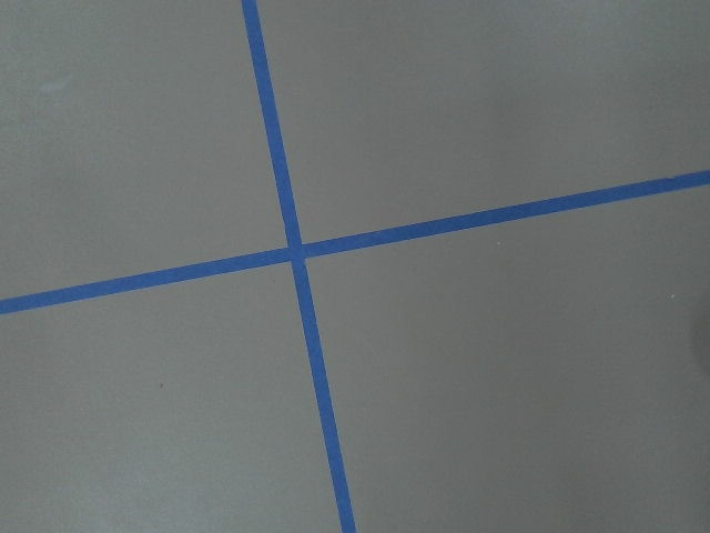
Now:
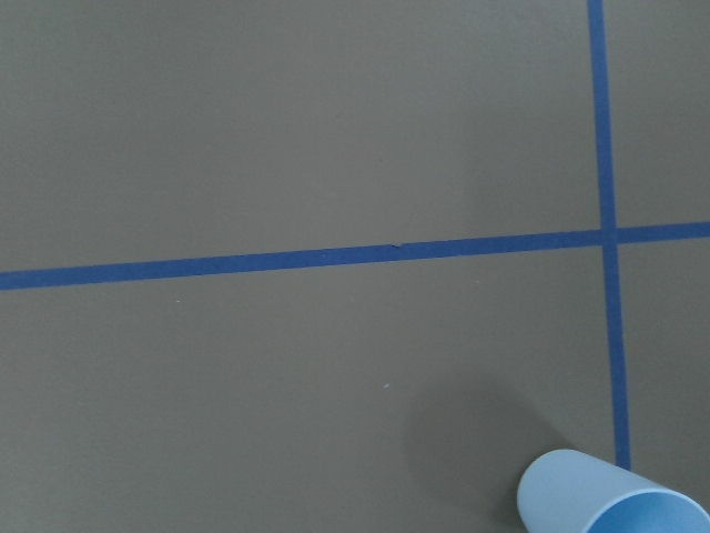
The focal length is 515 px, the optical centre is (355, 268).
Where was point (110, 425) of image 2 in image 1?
[452, 348]
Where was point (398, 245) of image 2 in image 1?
[670, 177]
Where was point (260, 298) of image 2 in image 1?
[559, 233]
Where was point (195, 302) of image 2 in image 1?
[509, 243]
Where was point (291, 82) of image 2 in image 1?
[568, 50]
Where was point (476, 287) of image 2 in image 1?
out of view
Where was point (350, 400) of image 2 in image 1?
[640, 310]
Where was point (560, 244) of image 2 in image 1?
out of view
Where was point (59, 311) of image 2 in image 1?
[404, 261]
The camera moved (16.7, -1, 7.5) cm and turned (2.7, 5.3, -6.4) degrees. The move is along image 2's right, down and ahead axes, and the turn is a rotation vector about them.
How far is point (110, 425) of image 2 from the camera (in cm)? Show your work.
Same point in image 1: (452, 348)
Lens distortion: small
Corrected for the turn = (452, 348) rotated by (-2.7, -5.3, 6.4) degrees = (393, 380)
Disparity in x = 393 - 110 = 283 px
Pixels from centre = 393 - 355 = 38 px
Depth = (focal length × move right - pixels from centre × move ahead) / disparity = (515 × 16.7 - 38 × 7.5) / 283 = (8600.5 - 285) / 283 = 8315.5 / 283 = 29.4 cm
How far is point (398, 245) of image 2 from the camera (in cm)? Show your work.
Same point in image 1: (670, 177)
Lens distortion: small
Corrected for the turn = (670, 177) rotated by (-2.7, -5.3, 6.4) degrees = (613, 237)
Disparity in x = 613 - 398 = 215 px
Pixels from centre = 613 - 355 = 258 px
Depth = (focal length × move right - pixels from centre × move ahead) / disparity = (515 × 16.7 - 258 × 7.5) / 215 = (8600.5 - 1935) / 215 = 6665.5 / 215 = 31.0 cm
